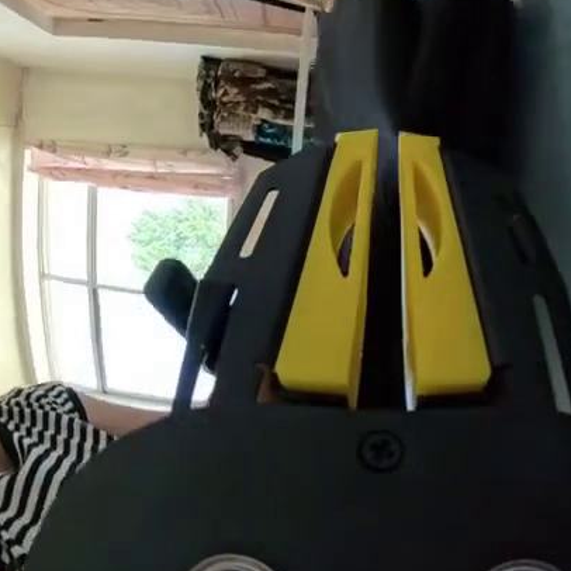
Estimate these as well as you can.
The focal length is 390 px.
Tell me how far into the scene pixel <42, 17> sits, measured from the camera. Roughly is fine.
6 ft
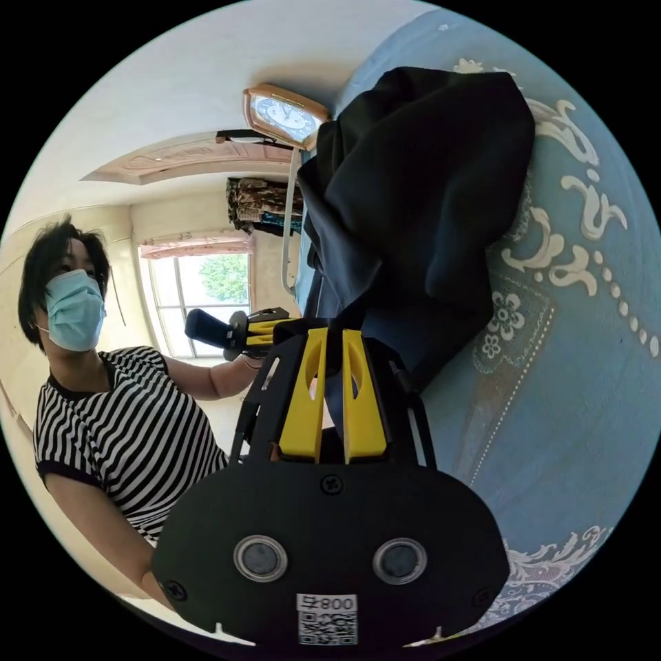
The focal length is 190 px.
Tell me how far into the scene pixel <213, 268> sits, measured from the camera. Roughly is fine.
9 ft
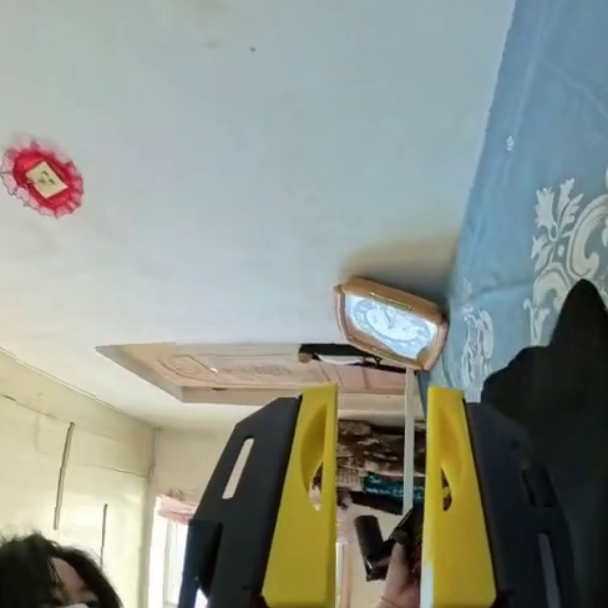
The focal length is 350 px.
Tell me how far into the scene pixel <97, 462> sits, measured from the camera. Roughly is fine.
9 ft
